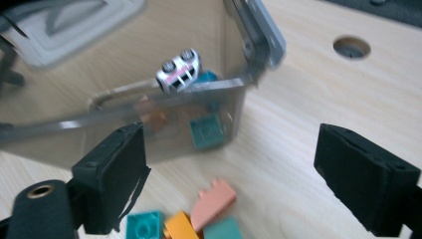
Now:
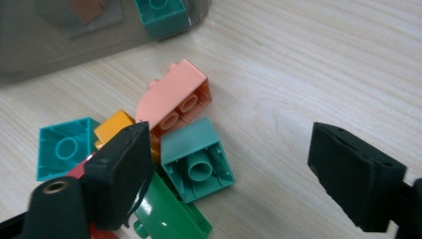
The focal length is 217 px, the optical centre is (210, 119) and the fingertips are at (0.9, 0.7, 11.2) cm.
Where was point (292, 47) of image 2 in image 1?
[292, 164]
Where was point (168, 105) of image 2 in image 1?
[211, 210]
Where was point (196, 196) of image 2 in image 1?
out of view
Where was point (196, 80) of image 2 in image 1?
[229, 195]
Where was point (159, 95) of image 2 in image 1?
[206, 203]
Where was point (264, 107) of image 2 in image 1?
[272, 209]
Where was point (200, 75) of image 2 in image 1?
[231, 192]
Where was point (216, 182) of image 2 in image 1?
out of view
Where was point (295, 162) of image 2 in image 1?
out of view
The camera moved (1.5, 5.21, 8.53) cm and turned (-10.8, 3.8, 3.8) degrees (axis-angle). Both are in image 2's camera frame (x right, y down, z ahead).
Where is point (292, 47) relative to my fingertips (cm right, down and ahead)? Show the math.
Same point in image 1: (292, 164)
Lens distortion: small
Without the rotation = (292, 164) rotated by (10.8, -3.8, -3.8) degrees = (276, 117)
Disparity in y = 117 - 47 = 70 px
Pixels from centre = 117 - 119 = -2 px
Depth = (focal length * move down - pixels from centre * move ahead) / disparity = (217 * 5.21 - (-2) * 8.53) / 70 = (1130.57 - (-17.06)) / 70 = 1147.63 / 70 = 16.4 cm
Right of the camera = (x - centre x) * depth / focal length = (292 - 210) * 16.4 / 217 = 6.2 cm
Down from the camera = (y - centre y) * depth / focal length = (47 - 119) * 16.4 / 217 = -5.4 cm
From the fingertips = (right, down, depth) - fingertips = (6.2, -5.4, 16.4) - (0.9, 0.7, 11.2) = (5.3, -6.1, 5.2) cm
If I closed now, would that point be between the fingertips? no
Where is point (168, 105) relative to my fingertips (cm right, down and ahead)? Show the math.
Same point in image 1: (211, 210)
Lens distortion: small
Without the rotation = (211, 210) rotated by (10.8, -3.8, -3.8) degrees = (201, 165)
Disparity in y = 165 - 105 = 60 px
Pixels from centre = 165 - 119 = 46 px
Depth = (focal length * move down - pixels from centre * move ahead) / disparity = (217 * 5.21 - 46 * 8.53) / 60 = (1130.57 - 392.38) / 60 = 738.19 / 60 = 12.3 cm
Right of the camera = (x - centre x) * depth / focal length = (168 - 210) * 12.3 / 217 = -2.4 cm
Down from the camera = (y - centre y) * depth / focal length = (105 - 119) * 12.3 / 217 = -0.8 cm
From the fingertips = (right, down, depth) - fingertips = (-2.4, -0.8, 12.3) - (0.9, 0.7, 11.2) = (-3.3, -1.5, 1.1) cm
If I closed now, would that point be between the fingertips? maybe
